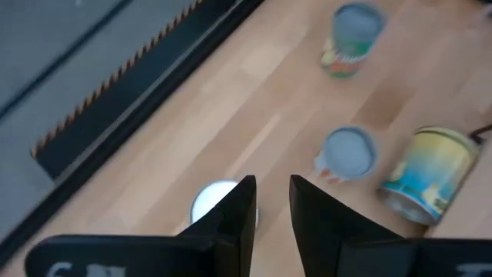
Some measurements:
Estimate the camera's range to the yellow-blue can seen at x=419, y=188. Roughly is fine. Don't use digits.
Eleven inches.

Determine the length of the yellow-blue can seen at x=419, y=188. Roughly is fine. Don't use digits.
Five inches.

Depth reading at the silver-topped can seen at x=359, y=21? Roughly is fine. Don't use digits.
Thirteen inches.

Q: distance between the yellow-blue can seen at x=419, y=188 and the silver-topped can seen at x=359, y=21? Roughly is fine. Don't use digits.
Nine inches.

